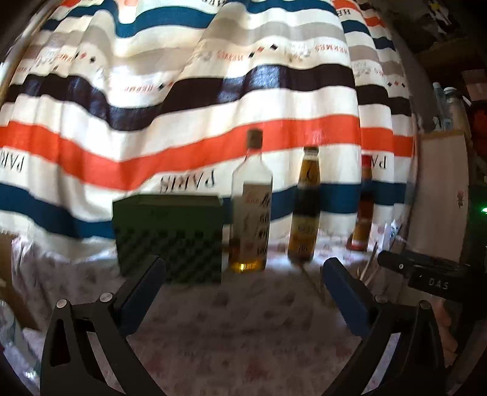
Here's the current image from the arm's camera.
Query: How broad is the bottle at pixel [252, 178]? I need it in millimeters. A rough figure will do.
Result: It measures about 68mm.
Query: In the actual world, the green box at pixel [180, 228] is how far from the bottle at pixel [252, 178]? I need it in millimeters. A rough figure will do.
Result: Somewhere around 142mm.
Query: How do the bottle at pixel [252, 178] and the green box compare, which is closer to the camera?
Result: the green box
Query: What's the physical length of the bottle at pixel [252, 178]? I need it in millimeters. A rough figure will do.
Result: Maybe 254mm.
